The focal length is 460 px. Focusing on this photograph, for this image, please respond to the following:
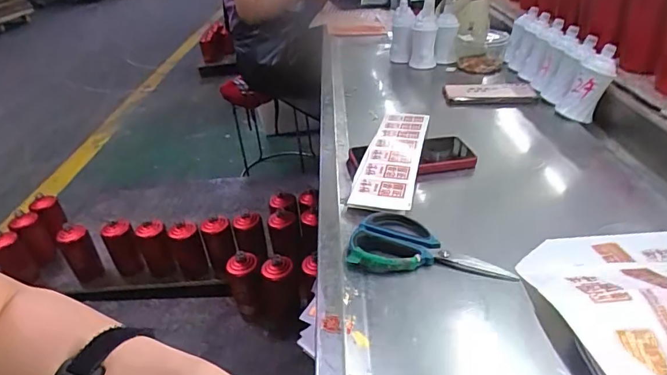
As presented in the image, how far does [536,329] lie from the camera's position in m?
0.383

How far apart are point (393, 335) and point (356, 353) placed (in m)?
0.038

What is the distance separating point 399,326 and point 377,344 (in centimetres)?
2.8

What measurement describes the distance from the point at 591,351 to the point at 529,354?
4.5 cm

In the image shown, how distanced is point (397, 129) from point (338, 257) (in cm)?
31.9

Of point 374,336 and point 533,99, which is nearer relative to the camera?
point 374,336

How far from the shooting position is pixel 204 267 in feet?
4.417

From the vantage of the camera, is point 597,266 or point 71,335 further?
point 597,266

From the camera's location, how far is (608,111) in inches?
30.16

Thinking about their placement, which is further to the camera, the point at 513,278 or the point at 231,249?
the point at 231,249

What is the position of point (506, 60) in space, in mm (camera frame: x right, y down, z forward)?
(383, -282, 1020)

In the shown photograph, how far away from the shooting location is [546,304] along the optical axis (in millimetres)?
399

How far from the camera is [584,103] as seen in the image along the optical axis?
75.2 centimetres

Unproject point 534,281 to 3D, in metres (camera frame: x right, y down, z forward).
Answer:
(0.187, 0.088, 0.428)

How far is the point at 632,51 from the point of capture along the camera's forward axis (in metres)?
0.911

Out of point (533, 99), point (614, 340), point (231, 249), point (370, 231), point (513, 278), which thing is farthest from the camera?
point (231, 249)

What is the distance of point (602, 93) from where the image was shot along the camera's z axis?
2.480 ft

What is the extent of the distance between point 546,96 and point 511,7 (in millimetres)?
856

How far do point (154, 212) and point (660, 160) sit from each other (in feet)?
5.252

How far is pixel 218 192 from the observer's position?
1746 millimetres

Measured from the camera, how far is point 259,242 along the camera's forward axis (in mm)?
1302

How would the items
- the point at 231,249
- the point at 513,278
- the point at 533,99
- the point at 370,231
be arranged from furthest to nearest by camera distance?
the point at 231,249
the point at 533,99
the point at 370,231
the point at 513,278

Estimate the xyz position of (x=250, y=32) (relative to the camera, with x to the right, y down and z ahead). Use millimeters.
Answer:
(-295, -549, 1632)
